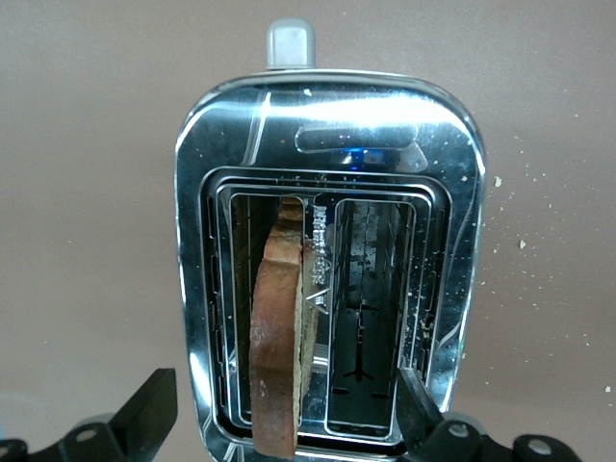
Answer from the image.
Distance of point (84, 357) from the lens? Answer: About 46.2 centimeters.
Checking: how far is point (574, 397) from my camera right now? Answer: About 39.0 centimeters.
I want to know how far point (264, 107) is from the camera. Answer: About 16.5 centimeters.
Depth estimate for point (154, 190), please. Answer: About 38.0 centimeters.
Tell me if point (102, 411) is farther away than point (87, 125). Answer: Yes.
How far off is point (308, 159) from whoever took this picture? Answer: About 16.7 centimeters.
